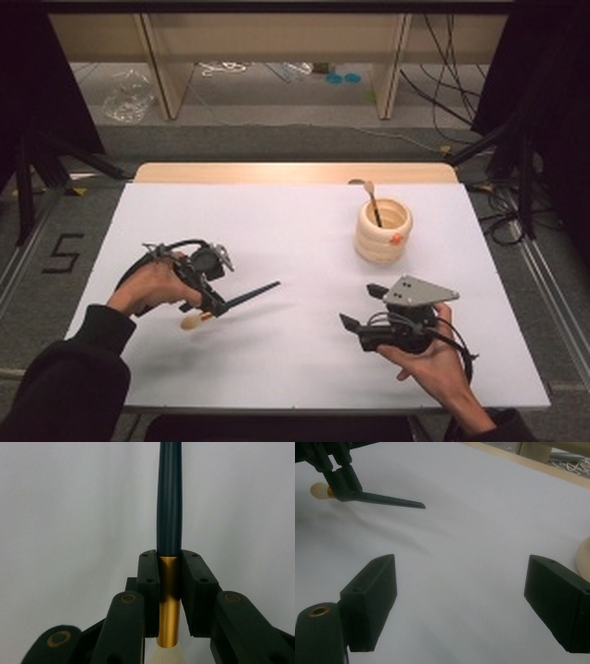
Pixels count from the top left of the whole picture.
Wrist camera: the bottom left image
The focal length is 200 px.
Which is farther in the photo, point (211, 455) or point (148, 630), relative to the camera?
point (211, 455)

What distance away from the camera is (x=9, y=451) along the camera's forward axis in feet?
0.451

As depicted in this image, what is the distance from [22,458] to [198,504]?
127mm

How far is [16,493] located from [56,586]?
7.0 cm

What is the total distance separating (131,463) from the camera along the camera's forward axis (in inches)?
5.66

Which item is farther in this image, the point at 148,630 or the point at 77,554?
the point at 77,554

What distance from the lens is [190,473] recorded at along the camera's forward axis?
0.483ft

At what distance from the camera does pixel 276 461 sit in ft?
0.499

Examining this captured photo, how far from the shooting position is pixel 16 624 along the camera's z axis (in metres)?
0.139

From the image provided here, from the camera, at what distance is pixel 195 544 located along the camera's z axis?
0.486 feet

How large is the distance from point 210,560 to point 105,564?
0.078 metres

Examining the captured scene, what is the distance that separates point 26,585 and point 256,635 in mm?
143

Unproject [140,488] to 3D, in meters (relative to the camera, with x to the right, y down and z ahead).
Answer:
(-0.005, -0.046, 0.145)

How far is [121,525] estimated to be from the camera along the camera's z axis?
14.4 cm

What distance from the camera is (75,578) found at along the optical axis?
0.142m

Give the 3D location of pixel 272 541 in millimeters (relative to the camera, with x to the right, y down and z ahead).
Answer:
(97, -9, 153)

